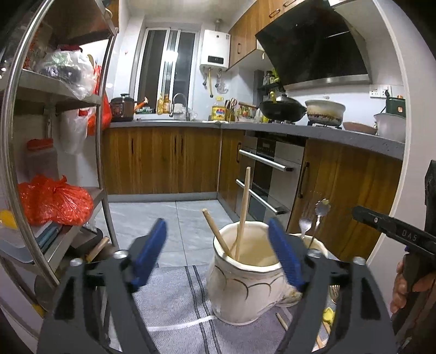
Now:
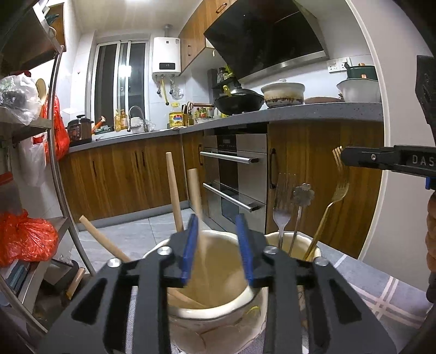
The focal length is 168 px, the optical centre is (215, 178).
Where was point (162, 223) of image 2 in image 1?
[187, 209]
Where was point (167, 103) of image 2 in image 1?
[211, 96]
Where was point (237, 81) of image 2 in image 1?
[282, 87]
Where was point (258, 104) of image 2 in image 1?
[300, 114]
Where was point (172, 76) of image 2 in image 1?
[219, 70]
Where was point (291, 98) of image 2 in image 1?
[331, 116]
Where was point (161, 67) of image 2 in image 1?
[209, 60]
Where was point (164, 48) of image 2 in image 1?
[214, 42]
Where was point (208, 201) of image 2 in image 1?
[237, 196]
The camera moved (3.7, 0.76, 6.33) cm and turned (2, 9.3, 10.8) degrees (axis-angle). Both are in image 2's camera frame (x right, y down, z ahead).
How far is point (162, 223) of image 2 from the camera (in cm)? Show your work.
Match in image 1: (187, 209)
Lens distortion: small
With the camera's turn undone = (187, 209) rotated by (-2, -9.3, -10.8) degrees = (165, 224)
Parallax in x = 165 − 162 = 3 px, too small to triangulate
Depth by eye ≈ 139.9 cm
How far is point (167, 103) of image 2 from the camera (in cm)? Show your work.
Match in image 1: (211, 96)
Lens distortion: too large to triangulate
Depth by eye ≈ 185.1 cm
